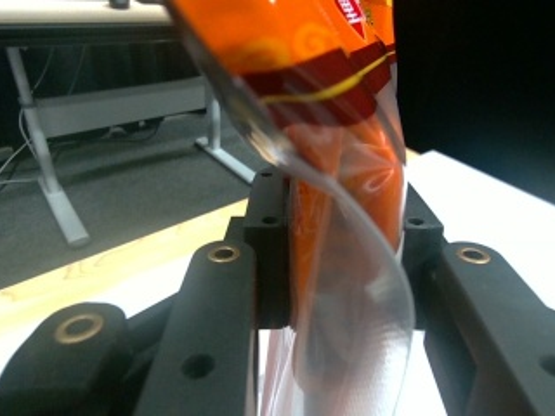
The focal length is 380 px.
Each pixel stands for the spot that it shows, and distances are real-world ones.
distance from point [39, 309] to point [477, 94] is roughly 0.90m
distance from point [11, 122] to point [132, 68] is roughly 0.59m
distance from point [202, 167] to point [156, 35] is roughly 0.80m
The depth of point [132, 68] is 1.90m.
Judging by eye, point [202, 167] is 1.90m from the camera.
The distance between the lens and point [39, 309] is 0.35m.
